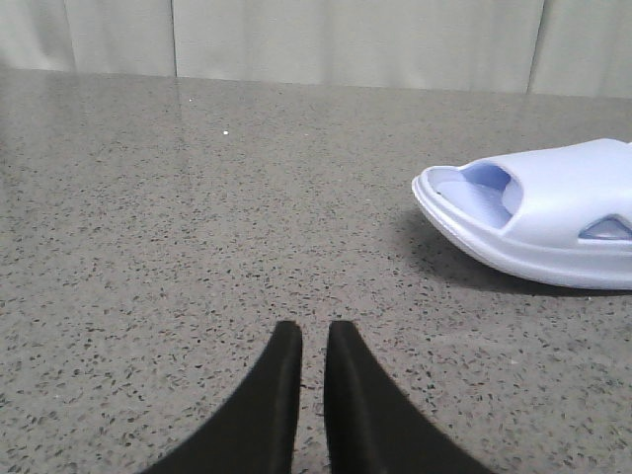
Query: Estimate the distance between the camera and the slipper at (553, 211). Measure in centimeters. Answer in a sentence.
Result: From the lens, the slipper at (553, 211) is about 23.6 centimeters away.
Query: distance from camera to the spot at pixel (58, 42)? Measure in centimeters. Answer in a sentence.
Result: The z-distance from the camera to the spot at pixel (58, 42) is 55.8 centimeters.
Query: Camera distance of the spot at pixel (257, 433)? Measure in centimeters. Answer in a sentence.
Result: Seen from the camera, the spot at pixel (257, 433) lies at a depth of 6.9 centimeters.
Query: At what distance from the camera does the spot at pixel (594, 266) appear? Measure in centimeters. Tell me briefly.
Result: The depth of the spot at pixel (594, 266) is 24.0 centimeters.
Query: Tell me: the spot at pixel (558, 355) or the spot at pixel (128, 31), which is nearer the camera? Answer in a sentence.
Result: Depth-wise, of the spot at pixel (558, 355) and the spot at pixel (128, 31), the nearer is the spot at pixel (558, 355).
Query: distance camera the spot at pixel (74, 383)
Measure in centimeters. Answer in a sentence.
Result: The spot at pixel (74, 383) appears at a camera distance of 18.5 centimeters.
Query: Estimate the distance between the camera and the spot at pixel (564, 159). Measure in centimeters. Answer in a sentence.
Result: The camera sees the spot at pixel (564, 159) at a depth of 27.1 centimeters.
